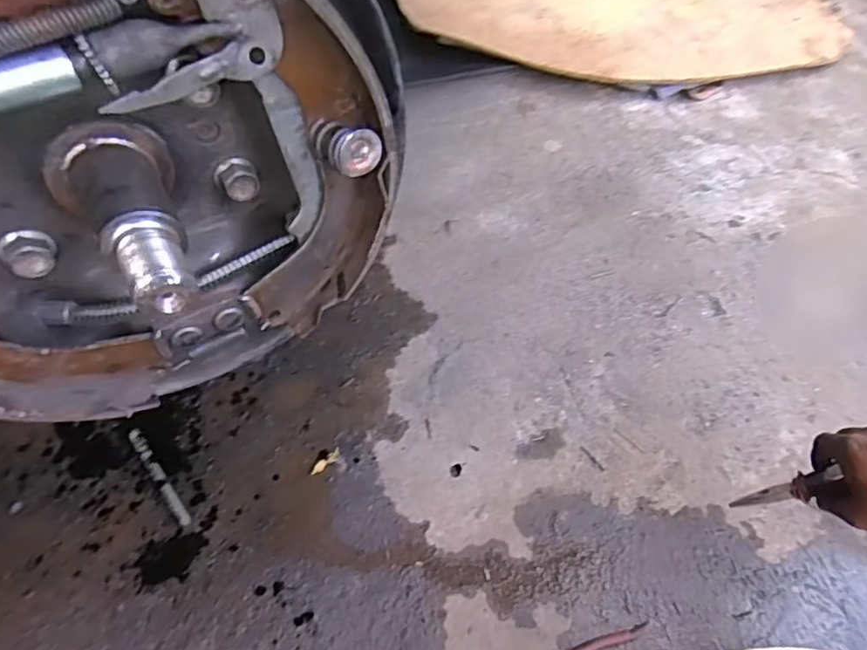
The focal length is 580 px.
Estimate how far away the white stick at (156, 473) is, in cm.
66.7
